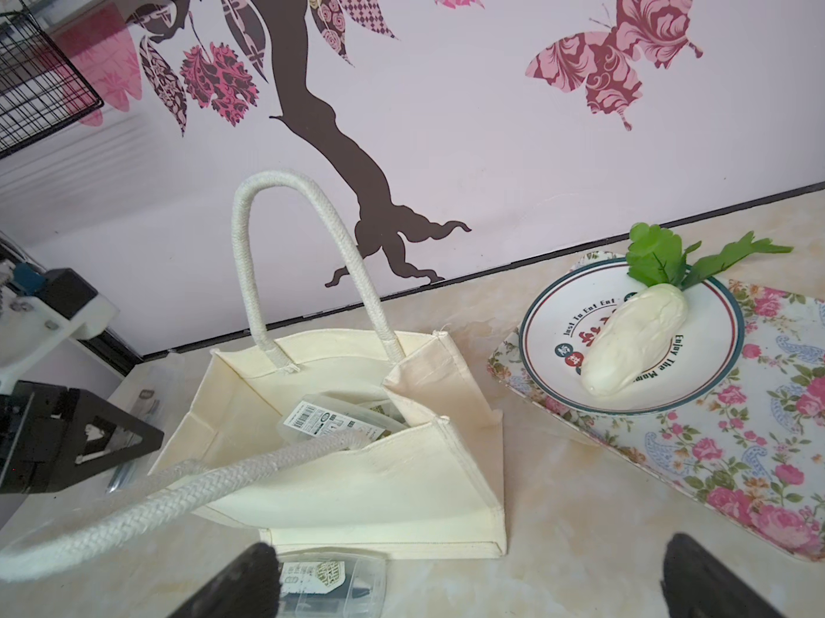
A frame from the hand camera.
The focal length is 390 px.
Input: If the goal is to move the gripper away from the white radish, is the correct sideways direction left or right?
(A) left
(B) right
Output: (A)
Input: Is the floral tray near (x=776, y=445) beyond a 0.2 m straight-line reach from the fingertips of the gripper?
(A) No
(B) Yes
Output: (B)
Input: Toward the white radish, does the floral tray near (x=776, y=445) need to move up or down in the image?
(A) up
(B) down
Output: (A)
